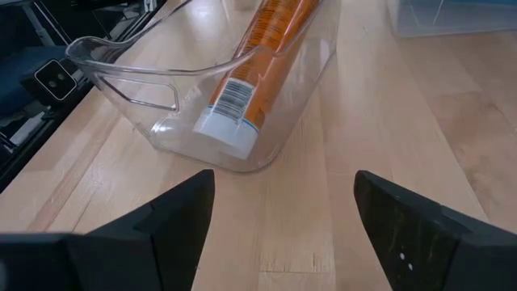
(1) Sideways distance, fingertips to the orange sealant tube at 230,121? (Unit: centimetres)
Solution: Something like 3.1 centimetres to the left.
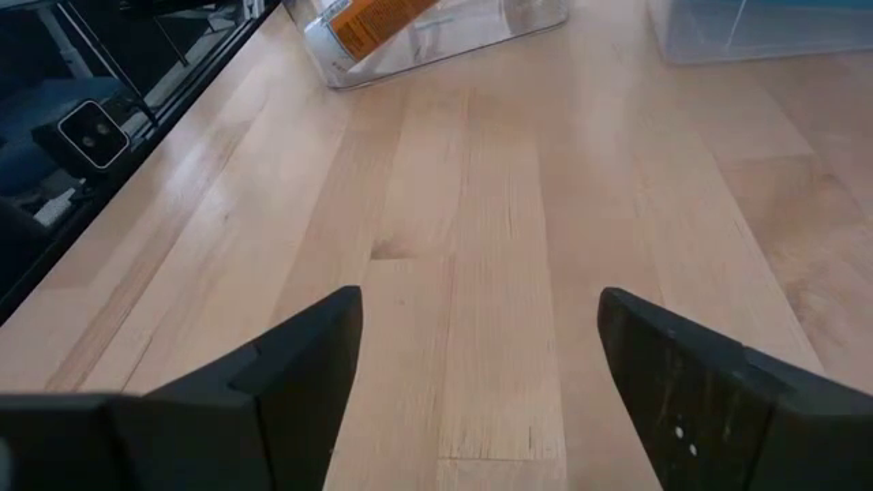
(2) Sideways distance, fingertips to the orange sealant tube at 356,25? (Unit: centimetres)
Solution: Something like 7.5 centimetres to the left.
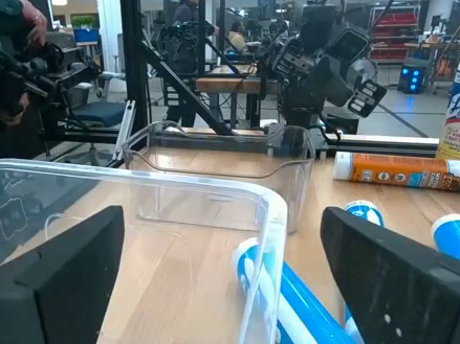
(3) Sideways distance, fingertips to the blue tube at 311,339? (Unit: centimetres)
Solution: Something like 7.8 centimetres to the right.
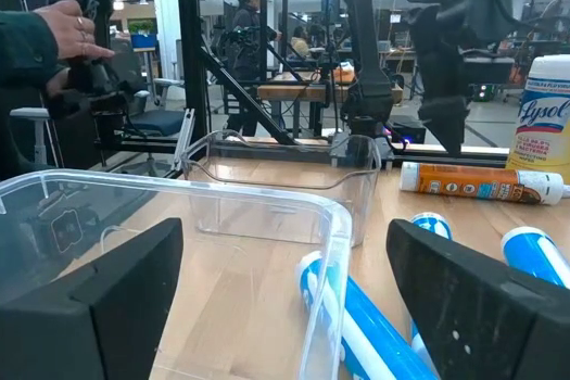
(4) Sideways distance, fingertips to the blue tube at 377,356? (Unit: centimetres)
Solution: Something like 7.8 centimetres to the right.
